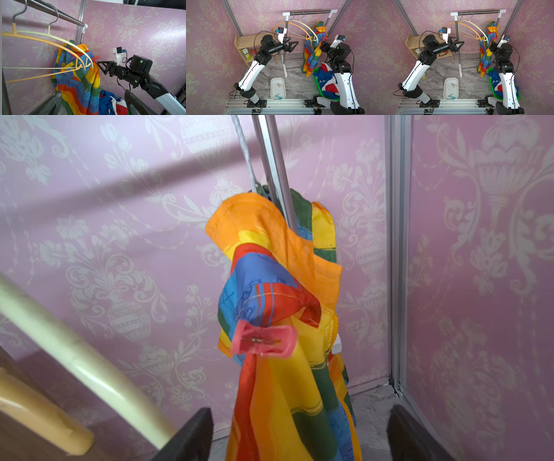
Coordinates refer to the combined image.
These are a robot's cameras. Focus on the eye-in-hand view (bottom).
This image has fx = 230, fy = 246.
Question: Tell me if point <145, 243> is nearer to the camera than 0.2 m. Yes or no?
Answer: No.

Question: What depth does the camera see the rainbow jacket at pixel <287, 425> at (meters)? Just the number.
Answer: 0.137

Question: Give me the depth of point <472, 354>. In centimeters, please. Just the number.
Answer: 36.9

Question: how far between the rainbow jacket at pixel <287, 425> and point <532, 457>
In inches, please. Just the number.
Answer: 16.8

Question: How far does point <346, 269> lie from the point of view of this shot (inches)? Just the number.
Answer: 20.6

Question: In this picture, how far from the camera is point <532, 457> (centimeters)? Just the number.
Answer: 30.1

